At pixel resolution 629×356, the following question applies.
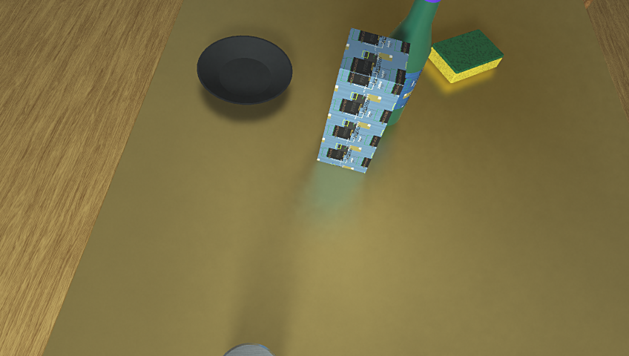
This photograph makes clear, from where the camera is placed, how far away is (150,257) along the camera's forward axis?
0.520m

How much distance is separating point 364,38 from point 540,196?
367 millimetres

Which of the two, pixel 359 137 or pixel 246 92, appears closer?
pixel 359 137

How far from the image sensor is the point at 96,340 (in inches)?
18.34

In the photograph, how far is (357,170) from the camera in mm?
620

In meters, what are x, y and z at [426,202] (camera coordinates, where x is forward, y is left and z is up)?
(0.611, -0.158, -0.035)

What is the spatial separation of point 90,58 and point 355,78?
1.610 m

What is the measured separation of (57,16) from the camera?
1820mm

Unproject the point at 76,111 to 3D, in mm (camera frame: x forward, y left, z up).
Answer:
(1590, 881, 245)

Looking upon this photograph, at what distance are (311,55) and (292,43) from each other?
0.132 feet

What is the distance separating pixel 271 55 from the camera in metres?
0.701

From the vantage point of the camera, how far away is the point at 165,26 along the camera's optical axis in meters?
1.874

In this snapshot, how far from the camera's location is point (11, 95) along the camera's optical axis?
1.589 m

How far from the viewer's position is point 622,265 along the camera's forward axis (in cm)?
60.0

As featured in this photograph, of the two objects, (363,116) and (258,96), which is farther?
(258,96)

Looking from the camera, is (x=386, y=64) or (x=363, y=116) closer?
(x=386, y=64)

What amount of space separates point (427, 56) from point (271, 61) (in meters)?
0.258
